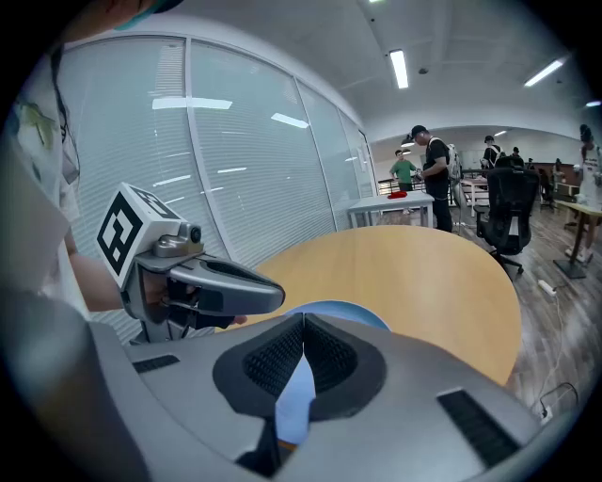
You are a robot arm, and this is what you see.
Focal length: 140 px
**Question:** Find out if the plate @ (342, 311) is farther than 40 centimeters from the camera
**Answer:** no

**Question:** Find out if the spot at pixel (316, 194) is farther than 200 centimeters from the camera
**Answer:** no

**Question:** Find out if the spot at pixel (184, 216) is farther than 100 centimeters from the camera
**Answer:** no

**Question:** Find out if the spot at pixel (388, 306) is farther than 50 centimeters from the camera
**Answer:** no

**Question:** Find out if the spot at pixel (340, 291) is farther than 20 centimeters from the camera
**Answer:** yes

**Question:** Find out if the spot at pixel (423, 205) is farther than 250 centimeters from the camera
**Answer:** no

